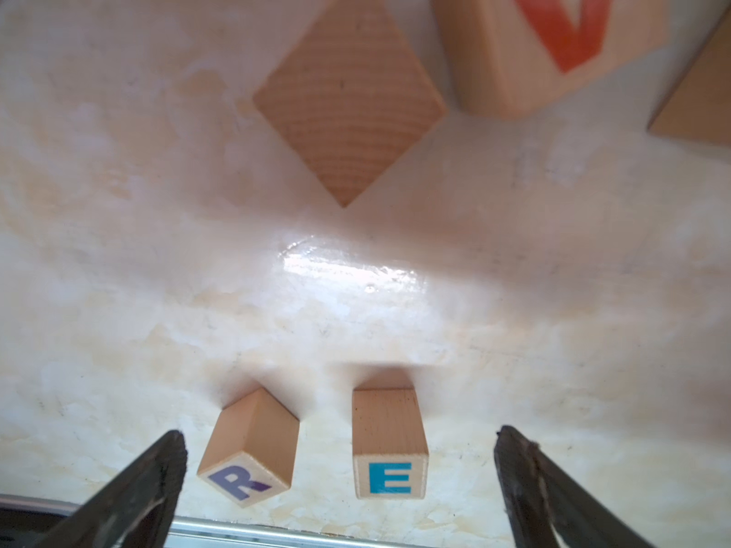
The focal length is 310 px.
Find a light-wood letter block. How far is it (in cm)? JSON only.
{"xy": [247, 463], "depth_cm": 12.2}
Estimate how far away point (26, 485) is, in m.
0.195
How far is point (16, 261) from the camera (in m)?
0.118
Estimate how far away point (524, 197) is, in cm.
9.7
